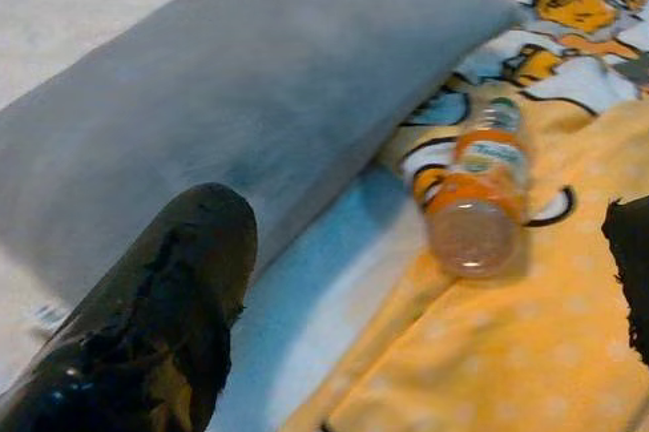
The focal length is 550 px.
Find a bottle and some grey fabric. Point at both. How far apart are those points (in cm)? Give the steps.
Bottle: at (476, 210), depth ≈ 30.6 cm
Grey fabric: at (263, 84), depth ≈ 32.9 cm
Offset in the image plane ≈ 14.5 cm
Depth offset = 32.9 − 30.6 = 2.3 cm
Straight-line distance = √(offset in the image plane² + depth offset²) = √(14.5² + 2.3²) = 14.7 cm
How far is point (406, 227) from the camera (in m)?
0.400
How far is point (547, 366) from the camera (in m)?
0.287
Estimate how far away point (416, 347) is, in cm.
31.2
